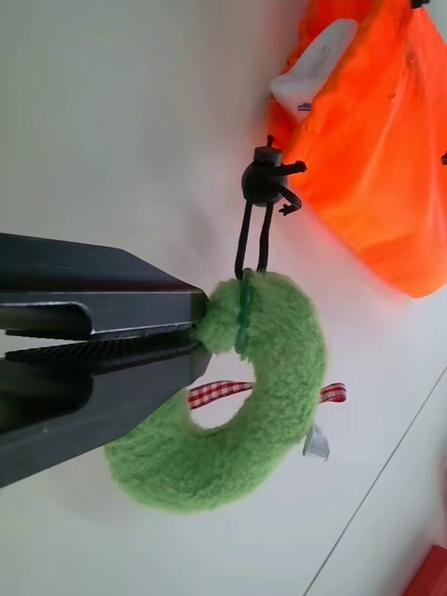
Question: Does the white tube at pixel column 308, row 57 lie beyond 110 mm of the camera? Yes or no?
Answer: yes

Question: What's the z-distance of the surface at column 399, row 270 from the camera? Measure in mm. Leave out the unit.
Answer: 242

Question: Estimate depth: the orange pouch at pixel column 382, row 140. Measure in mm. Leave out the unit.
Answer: 180

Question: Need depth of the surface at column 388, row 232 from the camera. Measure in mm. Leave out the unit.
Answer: 219

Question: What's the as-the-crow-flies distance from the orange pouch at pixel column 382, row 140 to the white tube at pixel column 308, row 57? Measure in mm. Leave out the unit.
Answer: 53

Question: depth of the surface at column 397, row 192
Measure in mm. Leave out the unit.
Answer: 203

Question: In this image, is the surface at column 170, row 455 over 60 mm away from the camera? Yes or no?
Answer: yes

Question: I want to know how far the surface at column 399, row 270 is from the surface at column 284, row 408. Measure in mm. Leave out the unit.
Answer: 185

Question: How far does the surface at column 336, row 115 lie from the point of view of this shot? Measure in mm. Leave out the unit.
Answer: 166

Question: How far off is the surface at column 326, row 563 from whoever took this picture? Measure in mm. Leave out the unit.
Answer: 247

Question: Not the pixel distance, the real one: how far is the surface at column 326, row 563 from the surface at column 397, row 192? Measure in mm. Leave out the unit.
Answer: 245

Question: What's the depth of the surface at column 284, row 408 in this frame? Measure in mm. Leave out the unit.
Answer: 94

